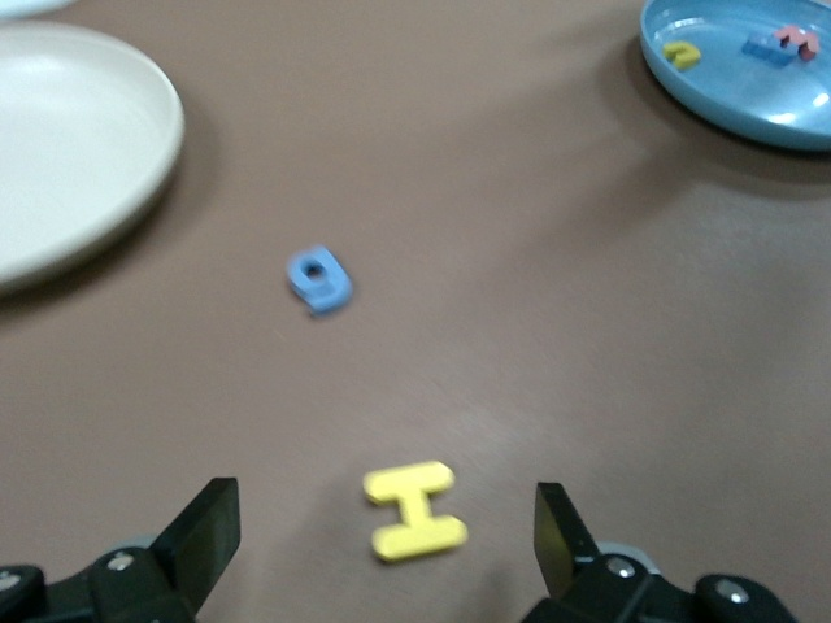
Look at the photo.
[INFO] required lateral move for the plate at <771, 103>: right
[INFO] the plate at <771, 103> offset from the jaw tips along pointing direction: 22 cm
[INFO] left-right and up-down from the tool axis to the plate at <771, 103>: 27 cm right; 20 cm up
